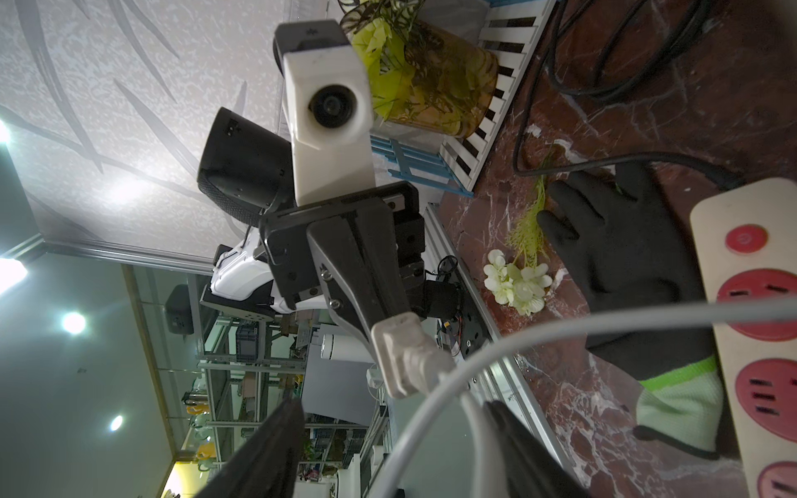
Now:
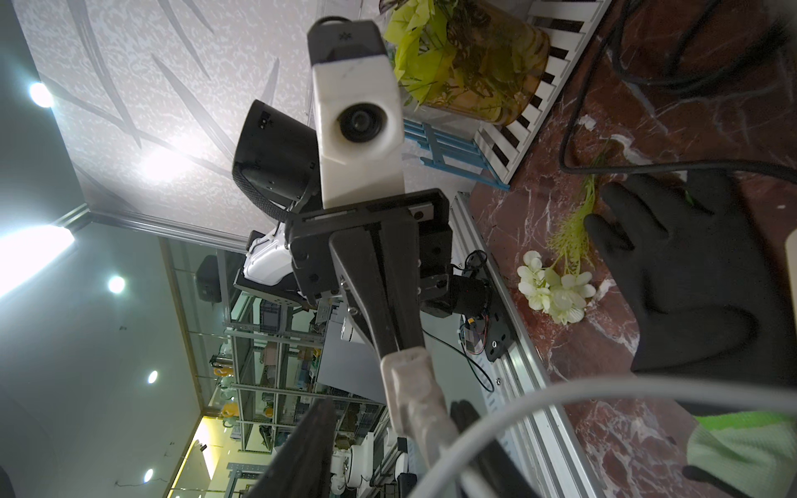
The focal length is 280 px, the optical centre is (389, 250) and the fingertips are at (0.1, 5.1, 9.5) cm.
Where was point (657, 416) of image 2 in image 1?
[611, 387]
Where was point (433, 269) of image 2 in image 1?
[409, 258]
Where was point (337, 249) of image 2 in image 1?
[316, 237]
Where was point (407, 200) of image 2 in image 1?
[379, 192]
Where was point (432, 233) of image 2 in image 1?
[406, 221]
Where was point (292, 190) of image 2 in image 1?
[261, 197]
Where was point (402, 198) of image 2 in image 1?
[373, 190]
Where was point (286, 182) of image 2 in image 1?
[254, 189]
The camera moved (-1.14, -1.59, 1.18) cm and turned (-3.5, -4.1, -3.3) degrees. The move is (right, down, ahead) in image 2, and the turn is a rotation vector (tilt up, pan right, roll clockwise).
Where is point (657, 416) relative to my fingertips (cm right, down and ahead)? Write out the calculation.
In image 1: (611, 387)
Lens distortion: small, but non-square pixels can throw off triangulation
Depth by eye ≈ 23.0 cm
Right of the camera ≈ 22.1 cm
Down from the camera ≈ 12.7 cm
Offset = (right, down, depth) − fingertips = (22.1, 12.7, 23.0) − (0.1, 5.1, 9.5) = (22.0, 7.6, 13.5) cm
Is that point where the fingertips would close? no
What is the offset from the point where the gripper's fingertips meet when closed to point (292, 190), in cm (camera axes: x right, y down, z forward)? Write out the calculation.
In image 1: (261, 197)
Lens distortion: small
With the camera's turn undone = (261, 197) rotated by (3.5, 4.1, 3.3) degrees = (287, 174)
Parallax in y = 174 − 190 = -16 px
Pixels from centre = 174 − 250 = -76 px
Depth = (focal length × move down − pixels from centre × move ahead) / parallax = (280 × (-1.59) − (-76) × 1.18) / (-16) = (-445.2 − (-89.68)) / (-16) = -355.52 / (-16) = 22.2 cm
Right of the camera ≈ -7.7 cm
Down from the camera ≈ -4.4 cm
Offset = (right, down, depth) − fingertips = (-7.7, -4.4, 22.2) − (0.1, 5.1, 9.5) = (-7.8, -9.5, 12.7) cm
Is that point where the fingertips would close? no
